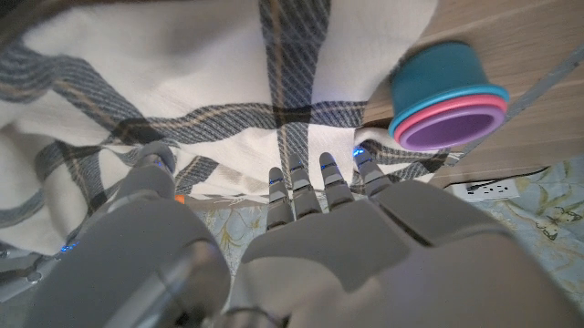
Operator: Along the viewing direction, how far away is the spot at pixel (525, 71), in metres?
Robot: approx. 0.173 metres
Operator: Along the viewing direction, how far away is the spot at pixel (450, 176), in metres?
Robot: approx. 0.491 metres
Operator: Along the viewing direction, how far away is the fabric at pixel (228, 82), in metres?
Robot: approx. 0.167 metres
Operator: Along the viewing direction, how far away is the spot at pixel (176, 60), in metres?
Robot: approx. 0.146 metres
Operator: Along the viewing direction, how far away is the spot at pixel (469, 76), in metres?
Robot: approx. 0.133 metres
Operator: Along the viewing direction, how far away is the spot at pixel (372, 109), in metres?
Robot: approx. 0.220 metres
